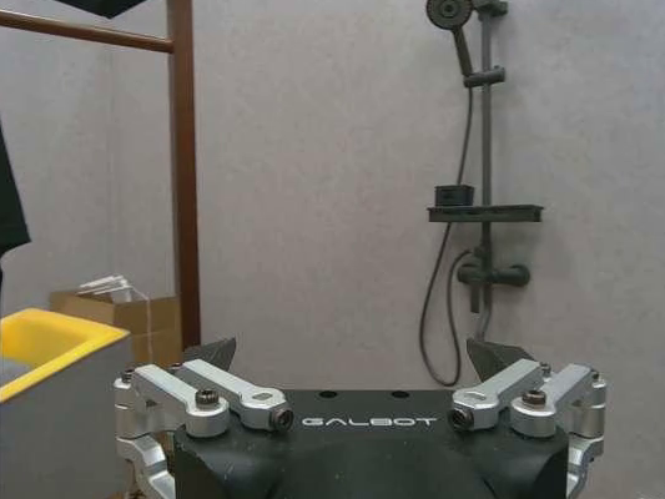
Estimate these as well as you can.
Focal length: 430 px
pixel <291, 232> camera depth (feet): 5
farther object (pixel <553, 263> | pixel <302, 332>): pixel <302, 332>
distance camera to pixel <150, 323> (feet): 6
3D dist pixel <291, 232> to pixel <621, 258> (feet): 3
